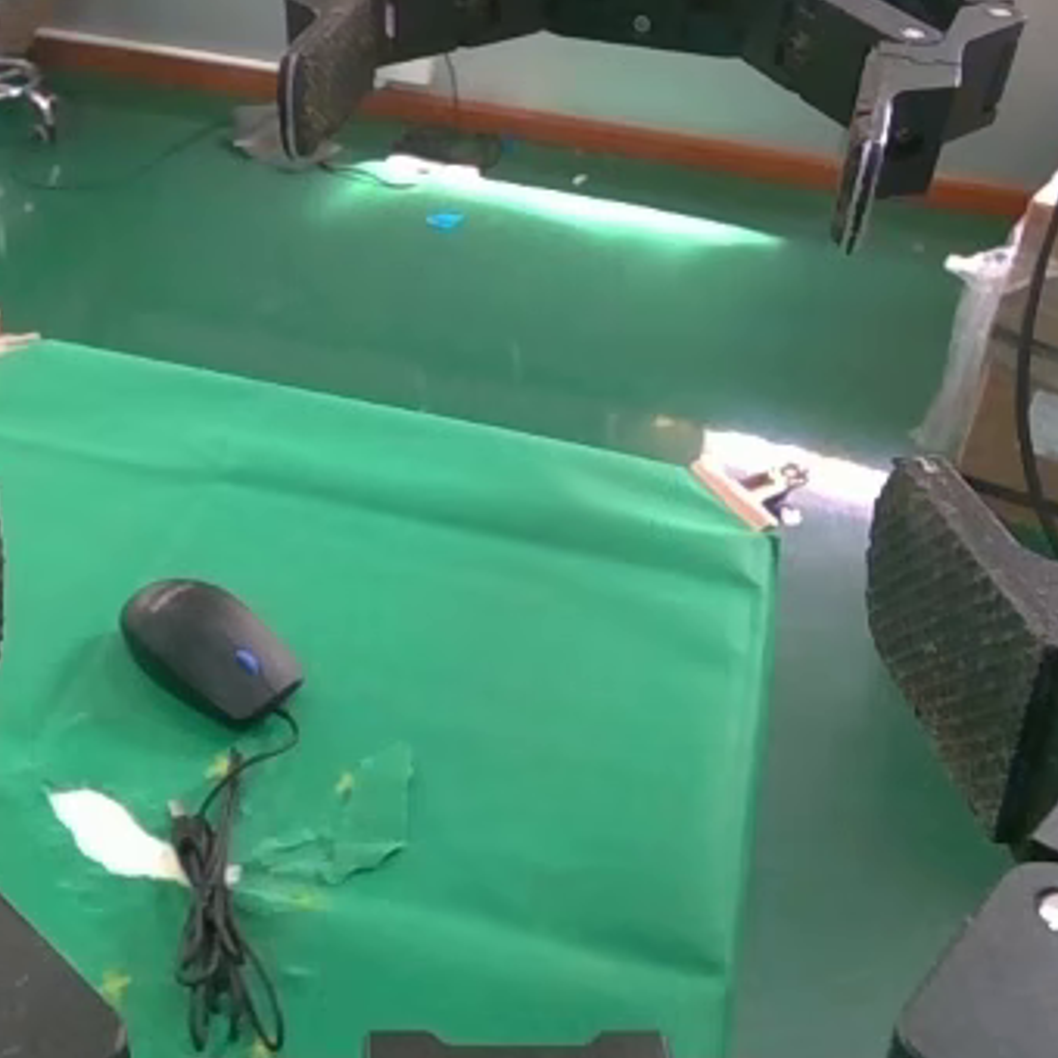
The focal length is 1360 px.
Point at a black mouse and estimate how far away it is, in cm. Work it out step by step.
Location: (206, 648)
Edge pixels: (137, 592), (284, 707)
Size in the image = √((284 - 137)² + (707 - 592)²) = 187 px
Physical size ≈ 9.8 cm
Distance = focal length × physical size / size in the image = 1360 × 9.8 / 187 = 71.3 cm
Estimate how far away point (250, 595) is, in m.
0.743
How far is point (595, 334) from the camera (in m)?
2.308
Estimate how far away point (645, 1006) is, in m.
0.554
